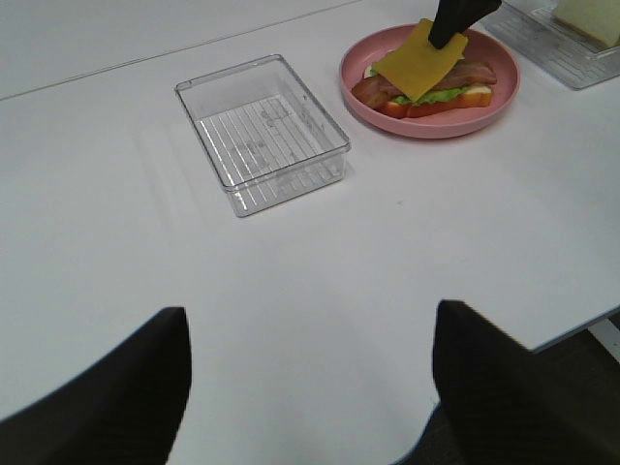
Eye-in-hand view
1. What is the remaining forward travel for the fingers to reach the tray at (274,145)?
about 43.3 centimetres
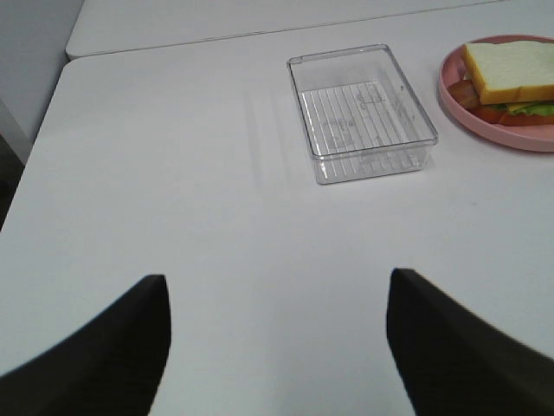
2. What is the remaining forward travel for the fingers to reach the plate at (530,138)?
about 34.6 centimetres
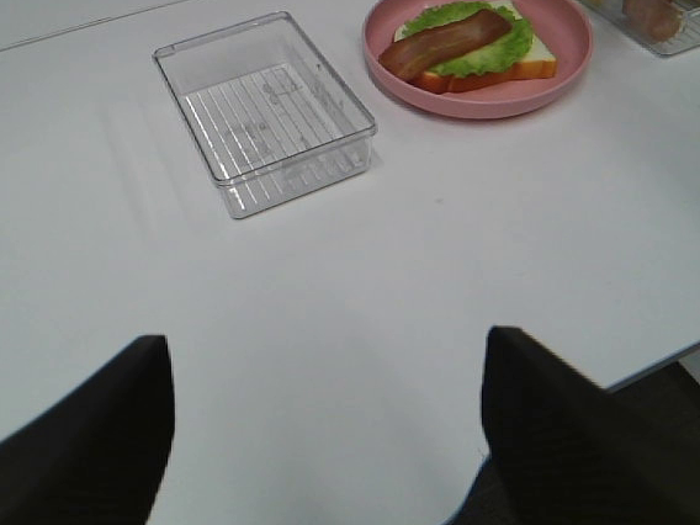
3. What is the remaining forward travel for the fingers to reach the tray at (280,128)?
about 43.3 centimetres
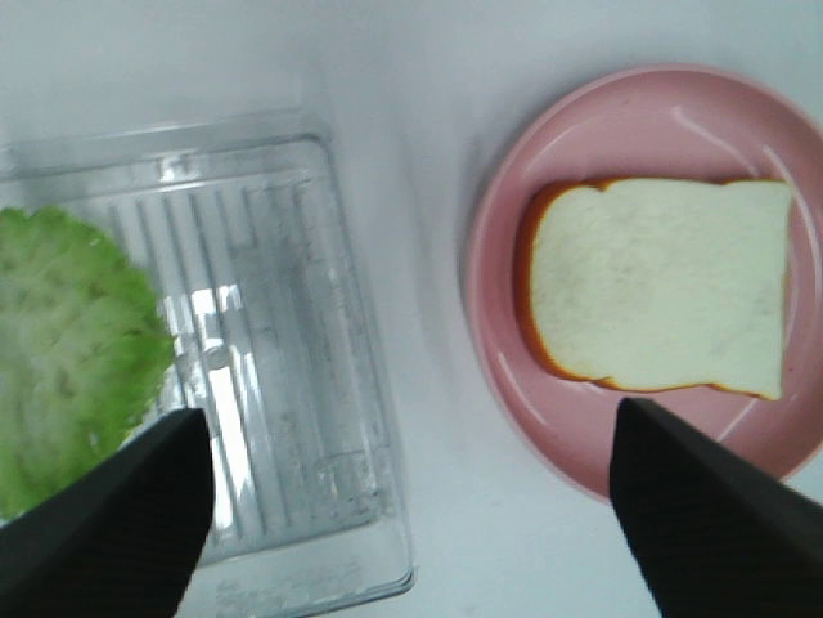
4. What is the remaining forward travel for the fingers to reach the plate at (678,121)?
about 21.6 centimetres
